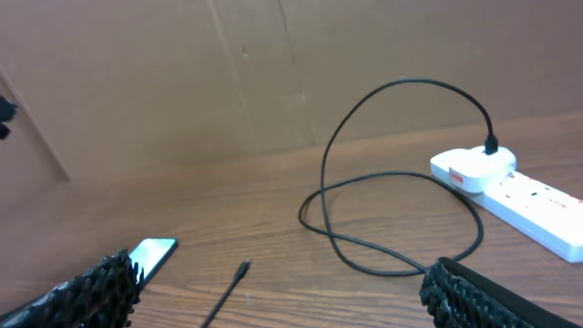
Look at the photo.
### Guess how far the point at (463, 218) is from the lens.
about 35.6 cm

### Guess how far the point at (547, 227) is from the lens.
about 28.4 cm

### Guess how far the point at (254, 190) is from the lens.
about 56.0 cm

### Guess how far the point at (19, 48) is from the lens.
about 75.3 cm

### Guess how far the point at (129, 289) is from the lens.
about 8.9 cm

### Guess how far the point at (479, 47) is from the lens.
about 49.5 cm

